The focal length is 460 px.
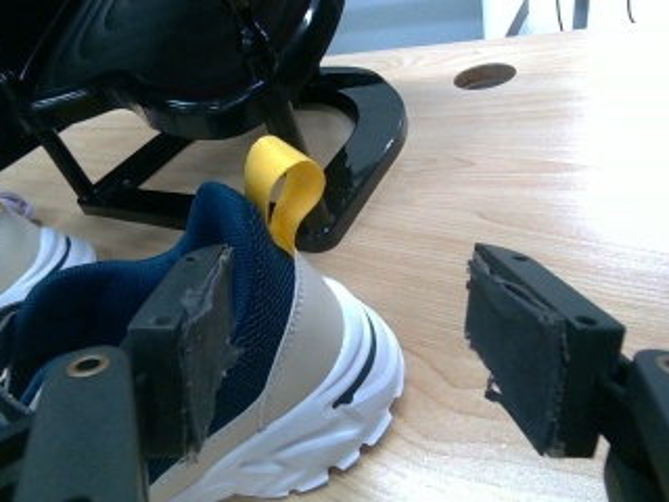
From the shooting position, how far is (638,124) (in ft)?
0.95

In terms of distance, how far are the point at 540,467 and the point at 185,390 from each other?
5.53 inches

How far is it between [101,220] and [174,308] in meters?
0.35

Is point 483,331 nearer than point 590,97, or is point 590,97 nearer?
point 483,331

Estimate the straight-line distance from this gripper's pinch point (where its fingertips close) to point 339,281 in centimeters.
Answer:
14.0

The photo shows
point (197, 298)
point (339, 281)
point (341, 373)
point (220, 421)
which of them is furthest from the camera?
point (339, 281)

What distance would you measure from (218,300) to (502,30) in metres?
1.98

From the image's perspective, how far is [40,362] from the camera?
6.04 inches

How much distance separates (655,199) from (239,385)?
0.747 feet

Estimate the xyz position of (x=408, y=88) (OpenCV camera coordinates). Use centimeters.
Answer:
(6.6, -14.6, 41.2)

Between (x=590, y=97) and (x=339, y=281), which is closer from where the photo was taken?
(x=339, y=281)

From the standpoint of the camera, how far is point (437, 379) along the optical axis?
0.19 meters

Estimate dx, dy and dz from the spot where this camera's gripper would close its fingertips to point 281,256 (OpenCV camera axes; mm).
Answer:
(-20, -5, 34)

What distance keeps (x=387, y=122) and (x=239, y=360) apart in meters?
0.26

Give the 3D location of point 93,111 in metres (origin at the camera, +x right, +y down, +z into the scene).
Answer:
(-0.159, -0.091, 0.289)

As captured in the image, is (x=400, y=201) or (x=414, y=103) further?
(x=414, y=103)

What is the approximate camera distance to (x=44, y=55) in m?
0.35

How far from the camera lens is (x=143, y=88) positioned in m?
0.25

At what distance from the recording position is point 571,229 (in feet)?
0.78

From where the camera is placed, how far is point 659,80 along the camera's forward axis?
318 mm

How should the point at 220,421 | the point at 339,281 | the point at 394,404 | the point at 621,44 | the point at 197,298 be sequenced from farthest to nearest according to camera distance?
the point at 621,44 > the point at 339,281 > the point at 394,404 > the point at 220,421 > the point at 197,298

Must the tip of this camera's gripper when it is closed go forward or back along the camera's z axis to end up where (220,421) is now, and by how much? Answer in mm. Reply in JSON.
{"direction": "forward", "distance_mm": 25}

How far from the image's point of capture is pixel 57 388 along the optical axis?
2.32 inches

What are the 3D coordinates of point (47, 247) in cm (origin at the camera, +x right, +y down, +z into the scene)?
(-18.4, -0.2, 27.9)

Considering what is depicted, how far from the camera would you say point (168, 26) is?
28.1cm

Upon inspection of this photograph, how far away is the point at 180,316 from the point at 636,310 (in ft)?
0.64

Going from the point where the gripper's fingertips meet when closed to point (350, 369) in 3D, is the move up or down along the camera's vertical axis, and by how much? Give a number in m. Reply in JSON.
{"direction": "down", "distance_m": 0.036}
